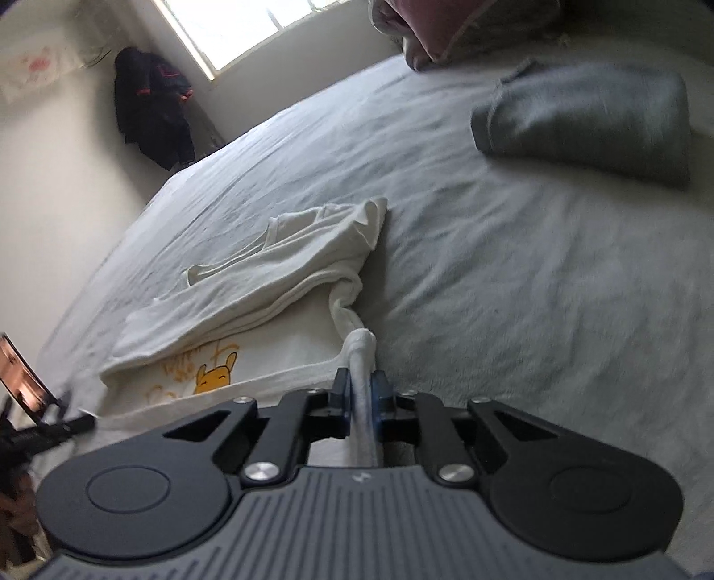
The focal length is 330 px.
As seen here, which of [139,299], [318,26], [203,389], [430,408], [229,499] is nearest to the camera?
[229,499]

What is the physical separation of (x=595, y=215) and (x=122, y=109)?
279.0 centimetres

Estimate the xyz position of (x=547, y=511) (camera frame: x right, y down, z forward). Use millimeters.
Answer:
(33, 37, 42)

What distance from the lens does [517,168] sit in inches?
9.23

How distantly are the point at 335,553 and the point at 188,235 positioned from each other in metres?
0.629

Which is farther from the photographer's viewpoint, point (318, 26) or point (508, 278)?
point (318, 26)

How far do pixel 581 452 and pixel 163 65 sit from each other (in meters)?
2.836

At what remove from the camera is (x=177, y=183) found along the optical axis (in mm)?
1343

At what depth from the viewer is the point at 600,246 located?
149mm

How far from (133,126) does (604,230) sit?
2697 millimetres

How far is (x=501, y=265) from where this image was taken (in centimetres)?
17.8

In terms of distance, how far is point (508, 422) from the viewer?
78mm

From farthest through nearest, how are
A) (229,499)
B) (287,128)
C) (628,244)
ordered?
(287,128), (628,244), (229,499)

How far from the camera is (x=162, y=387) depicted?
228mm

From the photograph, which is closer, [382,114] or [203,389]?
[203,389]

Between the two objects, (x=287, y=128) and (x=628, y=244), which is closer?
(x=628, y=244)

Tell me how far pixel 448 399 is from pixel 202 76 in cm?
278.9

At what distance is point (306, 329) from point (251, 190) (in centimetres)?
44.0

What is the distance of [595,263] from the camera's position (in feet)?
0.473

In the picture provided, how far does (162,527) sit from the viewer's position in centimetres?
3.8

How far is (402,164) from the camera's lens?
0.326 metres

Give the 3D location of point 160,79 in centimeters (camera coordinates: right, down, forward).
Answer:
(-143.7, -157.0, 168.1)

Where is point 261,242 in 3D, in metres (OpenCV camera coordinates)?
(-0.107, -0.059, 0.349)
